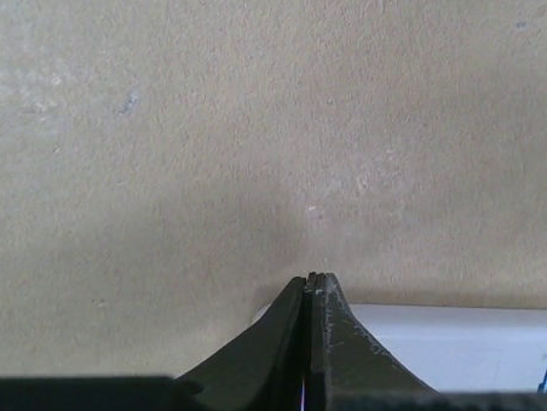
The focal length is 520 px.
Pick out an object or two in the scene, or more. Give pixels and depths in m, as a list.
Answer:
- remote control (476,343): 0.170 m

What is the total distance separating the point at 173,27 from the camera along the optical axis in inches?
5.59

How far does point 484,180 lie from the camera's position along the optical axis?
16.5 cm

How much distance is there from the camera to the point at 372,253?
0.17m

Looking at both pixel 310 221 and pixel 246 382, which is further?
pixel 310 221

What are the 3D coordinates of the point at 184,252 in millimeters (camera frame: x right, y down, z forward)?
(-26, 14, 163)

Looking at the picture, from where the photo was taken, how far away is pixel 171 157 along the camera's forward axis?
0.15 m

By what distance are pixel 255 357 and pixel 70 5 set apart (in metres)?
0.10

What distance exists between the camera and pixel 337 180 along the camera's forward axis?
16.0cm

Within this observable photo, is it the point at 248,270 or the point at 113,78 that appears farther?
the point at 248,270

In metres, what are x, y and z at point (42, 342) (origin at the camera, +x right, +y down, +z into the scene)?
(-0.069, 0.041, 0.167)

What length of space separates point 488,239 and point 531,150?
3.3 centimetres

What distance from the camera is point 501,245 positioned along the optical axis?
0.17 m

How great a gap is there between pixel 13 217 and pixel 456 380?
0.15m

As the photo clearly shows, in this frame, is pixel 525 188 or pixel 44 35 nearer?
pixel 44 35

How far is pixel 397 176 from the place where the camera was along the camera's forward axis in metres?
0.16

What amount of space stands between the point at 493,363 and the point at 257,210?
3.87 inches

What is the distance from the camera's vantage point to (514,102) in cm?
15.7
